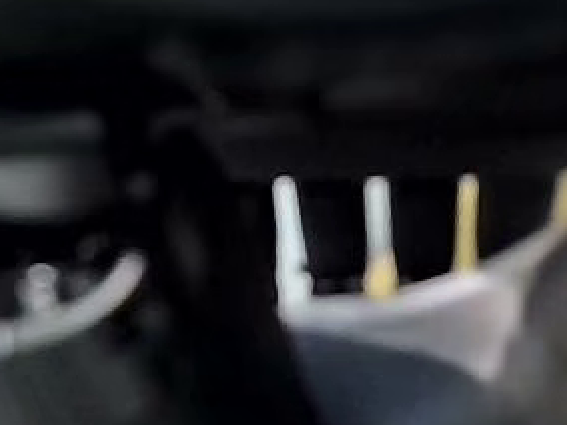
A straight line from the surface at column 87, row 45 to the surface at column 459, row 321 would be 6.6cm long.
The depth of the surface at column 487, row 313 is 9.4cm.
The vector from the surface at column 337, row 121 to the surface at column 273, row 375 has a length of 3.1cm.
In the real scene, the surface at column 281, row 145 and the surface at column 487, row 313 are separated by 4.9cm, point to point.
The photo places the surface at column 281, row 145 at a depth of 6.6cm.
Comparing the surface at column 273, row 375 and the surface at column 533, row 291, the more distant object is the surface at column 533, row 291.
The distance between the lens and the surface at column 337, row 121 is 6.2cm.
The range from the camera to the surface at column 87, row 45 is 5.7cm.
